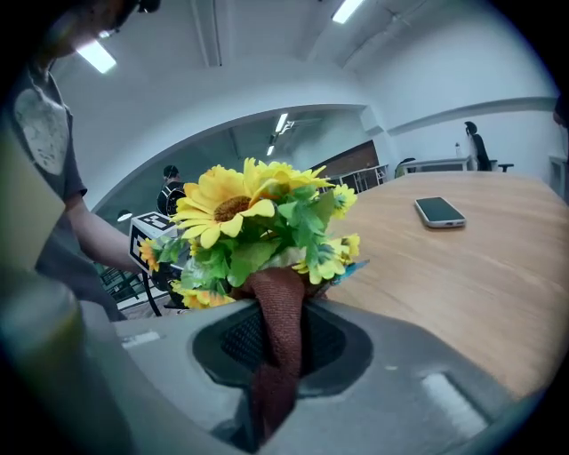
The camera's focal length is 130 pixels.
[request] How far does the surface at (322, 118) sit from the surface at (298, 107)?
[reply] Looks like 2.71 m.
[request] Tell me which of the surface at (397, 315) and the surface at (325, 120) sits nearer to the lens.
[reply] The surface at (397, 315), by the look of it.
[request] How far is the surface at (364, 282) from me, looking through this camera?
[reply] It's about 0.15 m away.
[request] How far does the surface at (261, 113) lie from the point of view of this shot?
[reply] Estimated at 1.65 m.
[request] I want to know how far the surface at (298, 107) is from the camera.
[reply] Close to 1.75 m.
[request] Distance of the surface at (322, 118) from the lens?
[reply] The surface at (322, 118) sits about 3.65 m away.
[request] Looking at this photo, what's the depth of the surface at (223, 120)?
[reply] The camera is 1.52 m from the surface at (223, 120).
